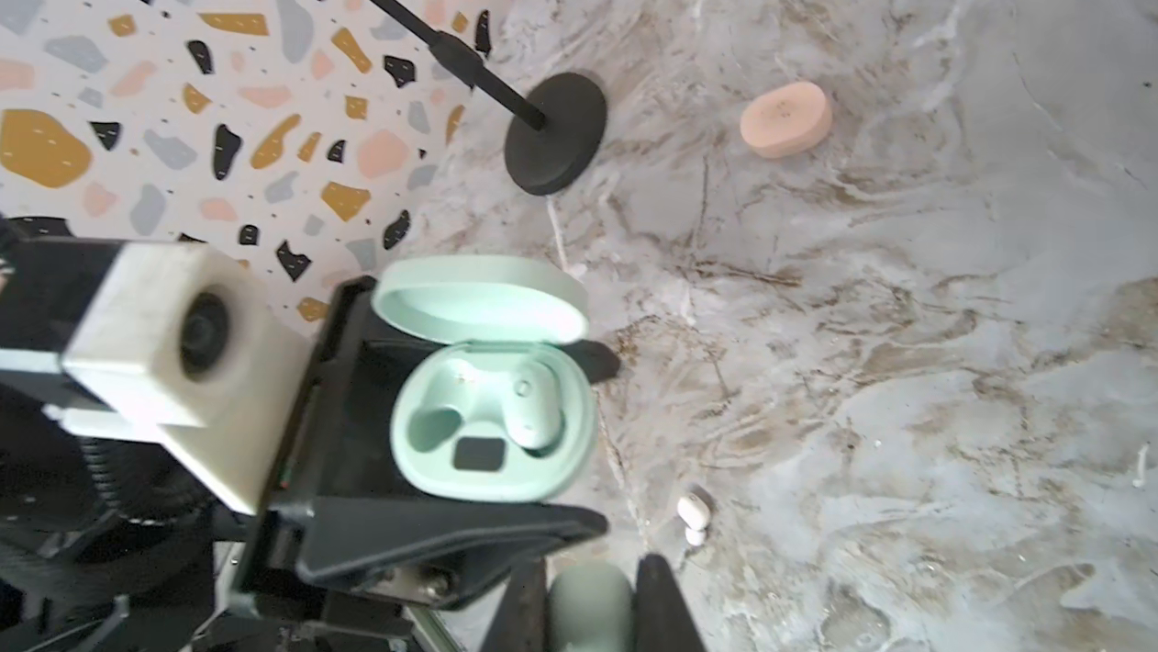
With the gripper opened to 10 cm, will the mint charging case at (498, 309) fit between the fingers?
Yes.

